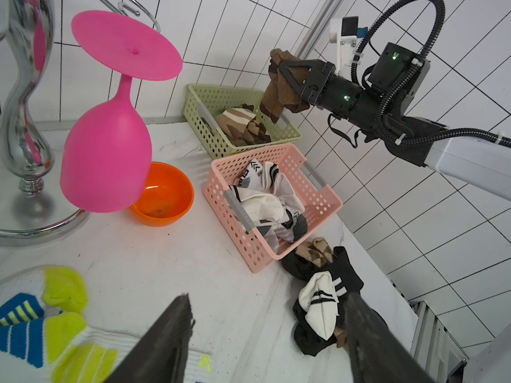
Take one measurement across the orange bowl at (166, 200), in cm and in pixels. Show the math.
Real size ≈ 10.6 cm
Opposite edges: (150, 225), (178, 169)
Size in the image = √((178 − 150)² + (225 − 169)²) = 63 px
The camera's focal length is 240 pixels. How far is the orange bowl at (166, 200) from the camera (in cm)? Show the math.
Distance from the camera = focal length × real size ÷ size in the image = 240 × 10.6 ÷ 63 = 40.4 cm
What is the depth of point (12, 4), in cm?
19.0
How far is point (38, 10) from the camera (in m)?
0.20
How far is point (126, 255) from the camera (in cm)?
36.3
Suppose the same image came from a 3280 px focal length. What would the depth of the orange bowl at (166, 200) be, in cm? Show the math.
Distance from the camera = focal length × real size ÷ size in the image = 3280 × 10.6 ÷ 63 = 551.9 cm
